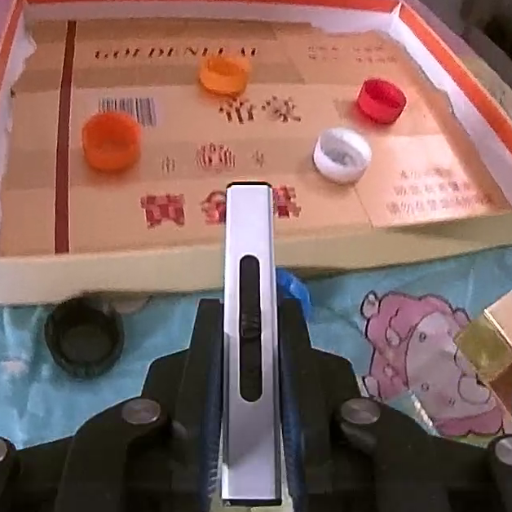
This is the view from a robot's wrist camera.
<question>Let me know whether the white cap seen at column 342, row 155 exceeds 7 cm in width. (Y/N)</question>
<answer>N</answer>
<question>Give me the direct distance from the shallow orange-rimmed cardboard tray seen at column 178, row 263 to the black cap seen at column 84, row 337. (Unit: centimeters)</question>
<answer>Roughly 4.6 cm.</answer>
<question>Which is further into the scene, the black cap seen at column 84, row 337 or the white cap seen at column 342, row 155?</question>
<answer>The white cap is further away.</answer>
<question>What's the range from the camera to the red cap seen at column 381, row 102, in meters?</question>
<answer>That's 0.314 m.</answer>
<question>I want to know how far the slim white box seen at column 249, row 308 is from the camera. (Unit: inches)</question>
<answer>The depth is 4.4 in.</answer>
